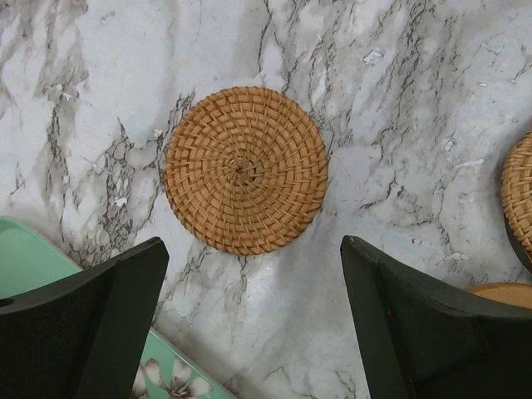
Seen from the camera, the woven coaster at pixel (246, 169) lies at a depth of 20.7 centimeters.
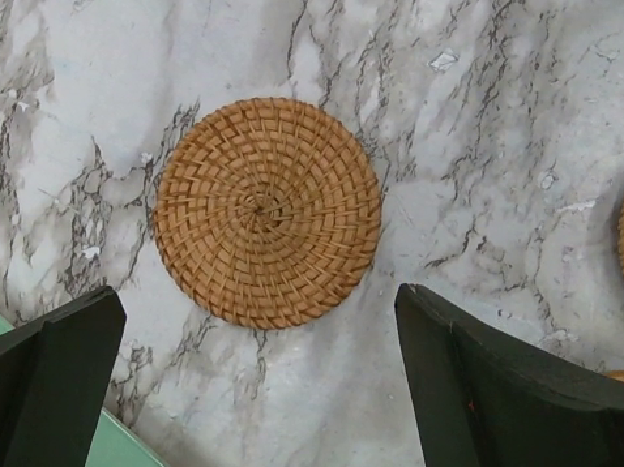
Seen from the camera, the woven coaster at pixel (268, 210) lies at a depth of 23.6 centimeters.
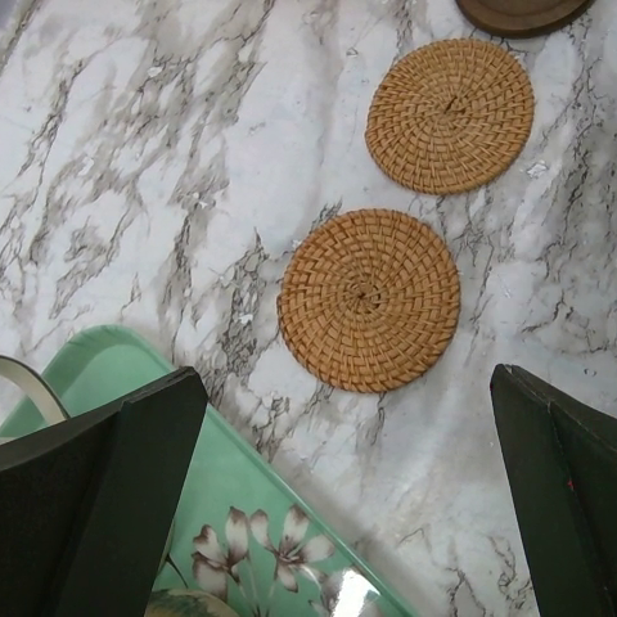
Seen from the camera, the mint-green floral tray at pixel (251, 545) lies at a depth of 28.1 centimeters.
